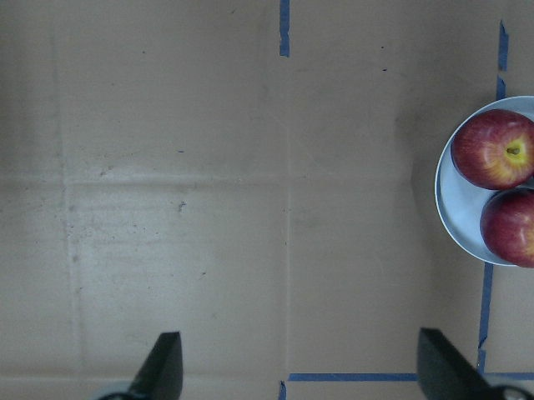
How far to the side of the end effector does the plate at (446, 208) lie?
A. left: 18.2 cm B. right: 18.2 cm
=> B
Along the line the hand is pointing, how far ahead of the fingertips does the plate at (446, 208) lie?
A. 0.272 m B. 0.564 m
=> A
